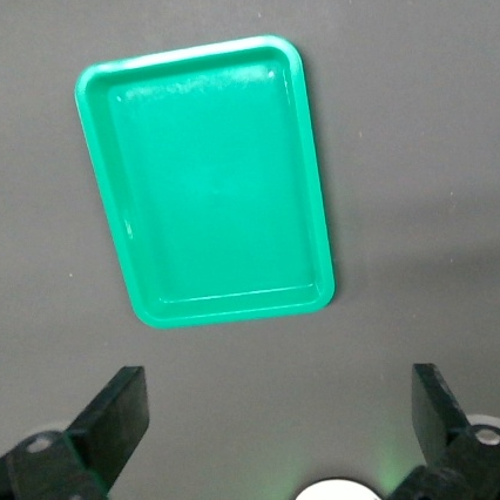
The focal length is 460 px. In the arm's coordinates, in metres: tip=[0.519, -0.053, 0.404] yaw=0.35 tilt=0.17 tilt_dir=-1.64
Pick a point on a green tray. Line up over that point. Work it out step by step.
Green tray: at (197, 133)
Going straight down, the gripper lands at: (323, 198)
Error right in the picture ≈ -0.152 m
Error up in the picture ≈ 0.078 m
Picture right, in the arm's axes = (cos(yaw), sin(yaw)) = (cos(0.35), sin(0.35)) = (0.939, 0.343)
Picture up, in the arm's axes = (-sin(yaw), cos(yaw)) = (-0.343, 0.939)
Move = error right × picture right + error up × picture up = -0.152 × (0.939, 0.343) + 0.078 × (-0.343, 0.939) = (-0.169, 0.021) m
New position = tip + move = (0.519, -0.053) + (-0.169, 0.021) = (0.350, -0.032) m
Distance to move = √((-0.169)² + 0.021²) = 0.170 m
Lined up already (within 0.02 m)? 0.170 ≥ 0.02, so no
